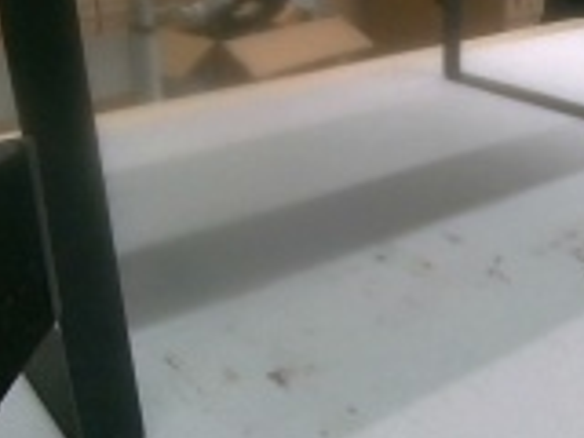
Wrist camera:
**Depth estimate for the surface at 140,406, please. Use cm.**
Estimated at 20.5 centimetres.

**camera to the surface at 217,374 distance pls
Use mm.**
It's 233 millimetres away.

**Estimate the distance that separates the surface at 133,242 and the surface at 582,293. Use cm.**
The distance is about 16.6 centimetres.

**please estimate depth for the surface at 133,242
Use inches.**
12.3 inches or so.

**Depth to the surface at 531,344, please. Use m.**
0.238 metres from the camera.

